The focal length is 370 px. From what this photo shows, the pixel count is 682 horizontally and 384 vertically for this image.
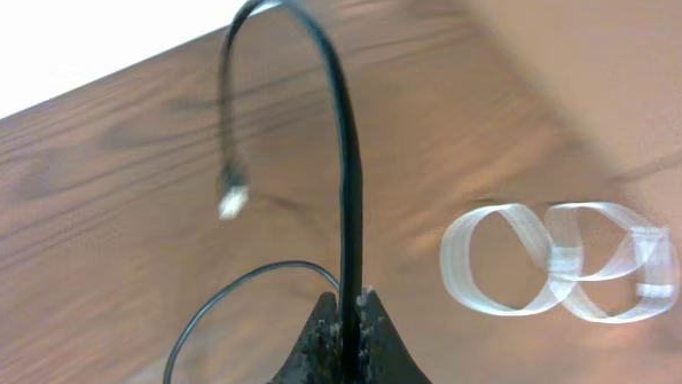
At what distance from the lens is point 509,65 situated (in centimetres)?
47.5

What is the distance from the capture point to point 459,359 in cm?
35.5

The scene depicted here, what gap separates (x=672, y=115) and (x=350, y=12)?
1.197 feet

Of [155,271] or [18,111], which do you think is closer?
[155,271]

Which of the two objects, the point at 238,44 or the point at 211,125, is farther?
the point at 238,44

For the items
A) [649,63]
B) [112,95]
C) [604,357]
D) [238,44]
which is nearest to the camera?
[649,63]

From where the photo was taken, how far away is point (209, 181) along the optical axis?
38.8cm

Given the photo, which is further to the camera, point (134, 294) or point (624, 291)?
point (624, 291)

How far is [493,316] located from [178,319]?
1.003ft

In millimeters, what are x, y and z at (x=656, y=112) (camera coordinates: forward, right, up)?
(360, 307, 77)

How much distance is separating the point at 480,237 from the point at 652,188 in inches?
7.57

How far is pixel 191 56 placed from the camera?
0.434 metres

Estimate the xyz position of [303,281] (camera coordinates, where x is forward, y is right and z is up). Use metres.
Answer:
(0.365, -0.037, -0.088)

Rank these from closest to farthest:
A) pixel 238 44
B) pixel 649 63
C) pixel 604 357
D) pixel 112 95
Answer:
pixel 649 63 < pixel 604 357 < pixel 112 95 < pixel 238 44

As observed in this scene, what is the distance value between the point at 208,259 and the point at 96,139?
0.589 feet

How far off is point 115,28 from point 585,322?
0.570m

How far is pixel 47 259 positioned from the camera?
0.347m

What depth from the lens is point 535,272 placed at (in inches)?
15.39

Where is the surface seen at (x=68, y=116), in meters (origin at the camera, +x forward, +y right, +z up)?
(0.395, -0.294, 0.081)

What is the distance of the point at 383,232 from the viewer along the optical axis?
1.277ft

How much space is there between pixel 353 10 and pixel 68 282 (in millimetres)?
441

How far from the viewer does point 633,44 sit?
0.348 m

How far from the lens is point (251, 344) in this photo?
342mm
